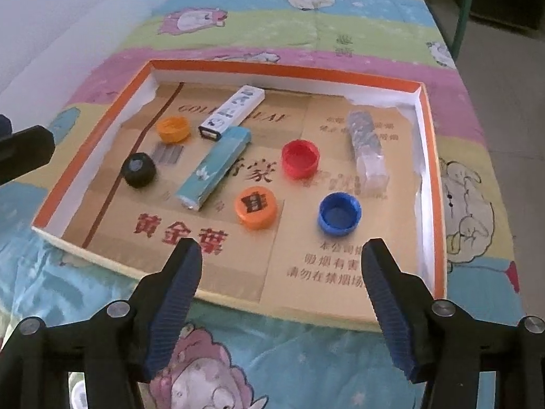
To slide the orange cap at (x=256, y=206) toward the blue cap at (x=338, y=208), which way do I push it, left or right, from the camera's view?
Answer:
Right.
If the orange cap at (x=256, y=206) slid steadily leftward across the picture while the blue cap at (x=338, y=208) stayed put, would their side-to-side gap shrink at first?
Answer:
No.
